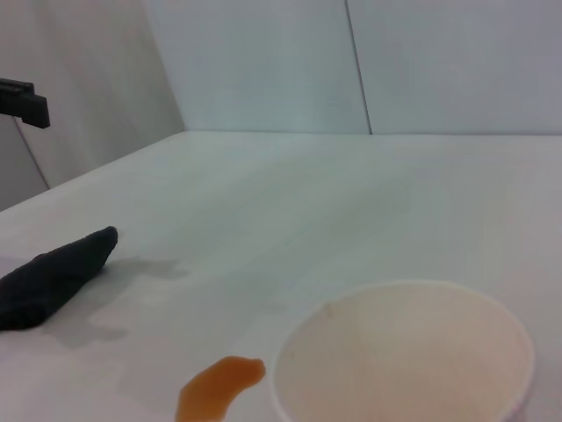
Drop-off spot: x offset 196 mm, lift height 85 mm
Distance of the rag located at [53, 277] relative to the spot located at [404, 352]? 0.277 m.
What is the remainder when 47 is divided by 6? The remainder is 5
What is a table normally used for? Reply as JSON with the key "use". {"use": "holding things at a convenient height"}
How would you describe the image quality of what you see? Slightly soft and a bit hazy
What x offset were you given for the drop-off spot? The x offset for the drop-off spot is 196 mm.
What distance is the spot located at [214, 387] from the camera at? 0.277 m.
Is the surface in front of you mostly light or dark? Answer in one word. Light
